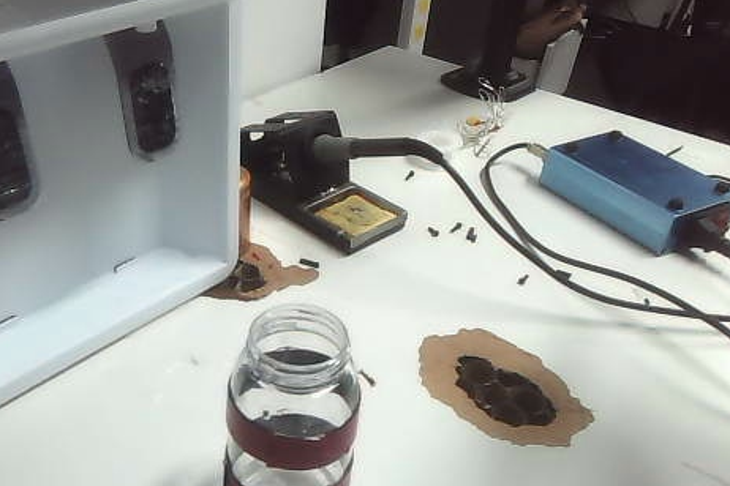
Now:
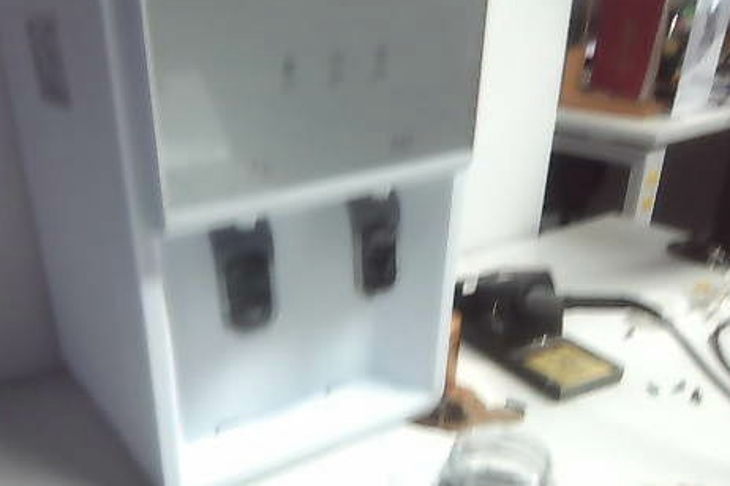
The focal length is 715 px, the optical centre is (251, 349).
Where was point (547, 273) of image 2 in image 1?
[331, 115]
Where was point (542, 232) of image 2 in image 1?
[324, 68]
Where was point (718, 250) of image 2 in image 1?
[488, 78]
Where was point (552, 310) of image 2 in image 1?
[338, 155]
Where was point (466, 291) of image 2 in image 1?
[254, 138]
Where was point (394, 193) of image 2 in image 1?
[162, 23]
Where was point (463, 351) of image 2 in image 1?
[255, 207]
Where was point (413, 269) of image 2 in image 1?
[193, 118]
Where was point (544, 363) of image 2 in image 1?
[334, 214]
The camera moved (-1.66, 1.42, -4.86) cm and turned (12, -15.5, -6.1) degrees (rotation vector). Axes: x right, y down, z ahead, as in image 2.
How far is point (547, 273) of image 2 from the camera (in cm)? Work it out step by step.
Same point in image 1: (331, 115)
Lens distortion: small
With the camera's turn undone = (331, 115) rotated by (-12, 15.5, 6.1) degrees = (548, 282)
Shift in y = 282 - 273 = 9 px, too small to triangulate
Depth: about 62.7 cm
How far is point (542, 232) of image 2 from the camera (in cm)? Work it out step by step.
Same point in image 1: (324, 68)
Lens distortion: small
With the camera's turn undone = (324, 68) rotated by (-12, 15.5, 6.1) degrees = (543, 237)
Shift in y = 237 - 232 = 5 px, too small to triangulate
Depth: about 90.5 cm
